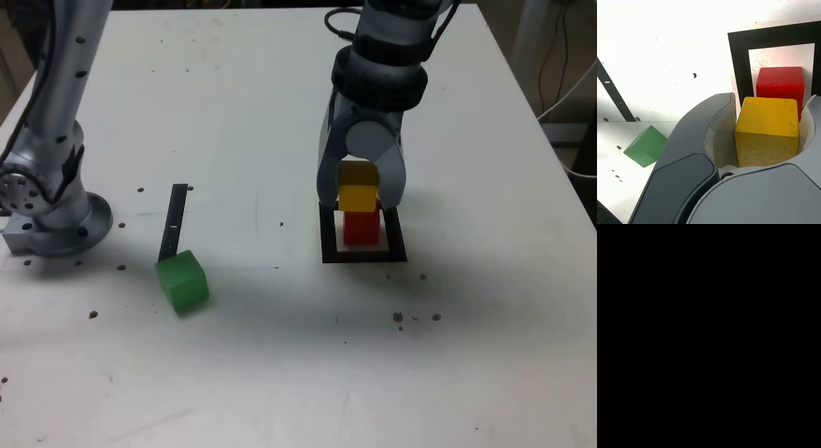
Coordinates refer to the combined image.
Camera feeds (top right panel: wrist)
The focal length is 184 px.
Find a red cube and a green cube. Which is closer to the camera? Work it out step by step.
Red cube: pixel (780, 82), depth ≈ 15.6 cm
Green cube: pixel (646, 146), depth ≈ 25.9 cm
Depths: 15.6 < 25.9
Answer: red cube
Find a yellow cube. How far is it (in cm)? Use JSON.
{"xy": [767, 130], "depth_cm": 10.8}
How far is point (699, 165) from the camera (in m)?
0.070
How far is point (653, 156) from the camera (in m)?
0.261
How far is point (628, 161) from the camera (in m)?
0.357
